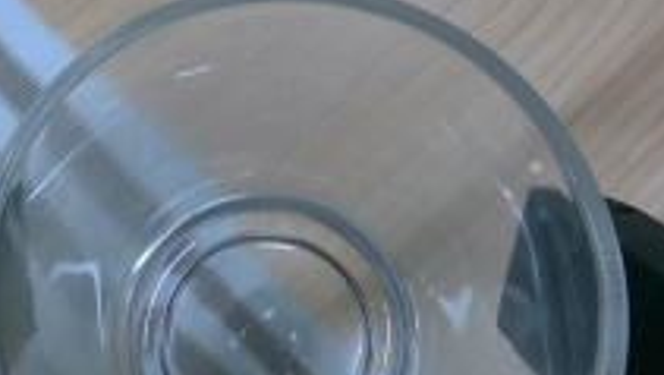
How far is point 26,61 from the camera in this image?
200 millimetres

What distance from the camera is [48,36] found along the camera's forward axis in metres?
0.203

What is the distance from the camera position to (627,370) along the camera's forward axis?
0.282 ft

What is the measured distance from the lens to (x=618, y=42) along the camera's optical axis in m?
0.221

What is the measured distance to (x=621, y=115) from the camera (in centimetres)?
21.3

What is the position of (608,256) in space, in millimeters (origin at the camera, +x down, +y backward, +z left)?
(8, -84, -31)

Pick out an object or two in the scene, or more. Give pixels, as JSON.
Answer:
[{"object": "glass", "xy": [297, 282]}]

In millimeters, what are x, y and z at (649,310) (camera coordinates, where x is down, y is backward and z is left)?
(14, -83, -35)

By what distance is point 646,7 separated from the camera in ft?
0.739

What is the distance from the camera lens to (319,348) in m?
0.168

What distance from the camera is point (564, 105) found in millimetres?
213
